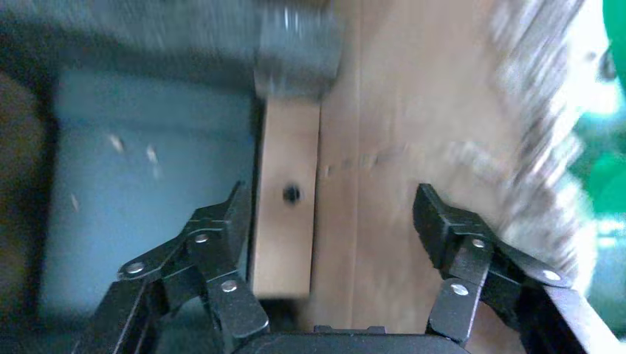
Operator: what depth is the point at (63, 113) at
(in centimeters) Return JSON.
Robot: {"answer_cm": 27.1}
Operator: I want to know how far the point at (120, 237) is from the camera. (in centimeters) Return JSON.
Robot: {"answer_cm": 28.3}
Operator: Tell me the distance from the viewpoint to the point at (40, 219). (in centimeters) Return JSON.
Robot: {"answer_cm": 26.2}
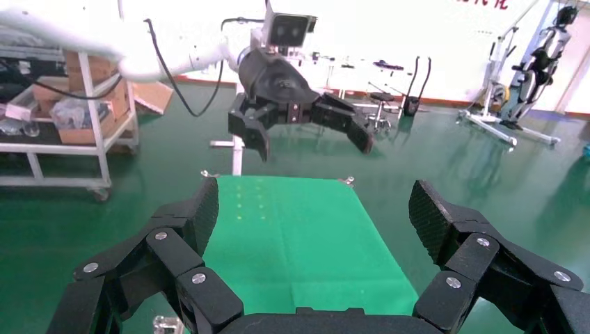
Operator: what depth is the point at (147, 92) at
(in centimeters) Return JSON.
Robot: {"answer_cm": 269.0}
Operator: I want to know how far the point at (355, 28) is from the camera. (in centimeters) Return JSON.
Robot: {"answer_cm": 337.0}
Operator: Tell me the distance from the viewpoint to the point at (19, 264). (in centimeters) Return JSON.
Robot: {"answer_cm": 129.1}
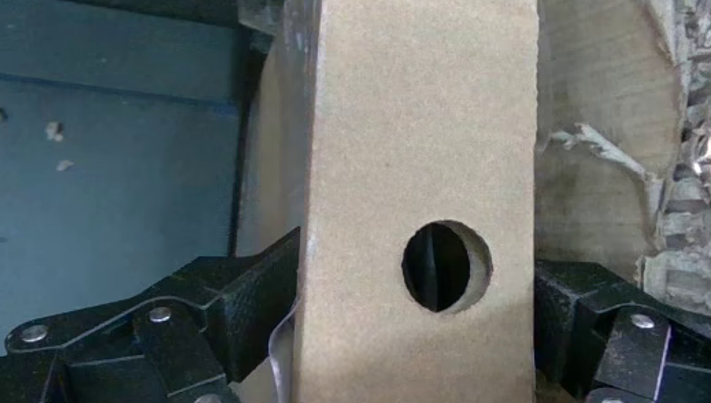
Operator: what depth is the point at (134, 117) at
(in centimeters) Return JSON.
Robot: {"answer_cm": 30.5}
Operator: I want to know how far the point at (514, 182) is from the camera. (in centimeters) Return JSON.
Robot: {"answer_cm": 13.0}
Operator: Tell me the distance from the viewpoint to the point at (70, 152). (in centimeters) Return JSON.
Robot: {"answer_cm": 29.9}
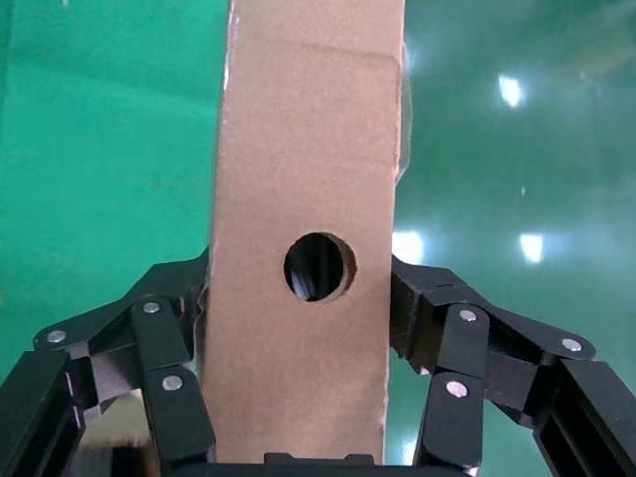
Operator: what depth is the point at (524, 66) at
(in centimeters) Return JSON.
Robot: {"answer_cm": 93.6}
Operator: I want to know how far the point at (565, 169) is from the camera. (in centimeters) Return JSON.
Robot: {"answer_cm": 94.8}
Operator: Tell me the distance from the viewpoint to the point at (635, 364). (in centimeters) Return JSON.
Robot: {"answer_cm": 96.8}
